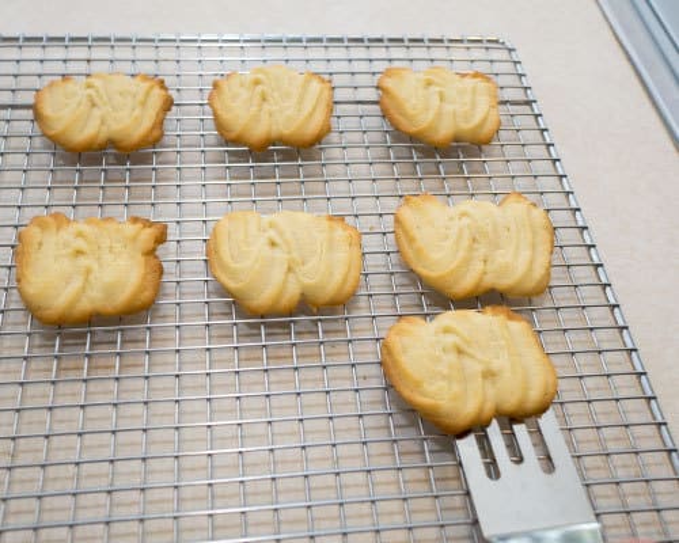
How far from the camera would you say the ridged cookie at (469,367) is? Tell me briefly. 13.3 in from the camera.
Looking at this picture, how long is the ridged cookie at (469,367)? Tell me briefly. It's 2.4 in long.
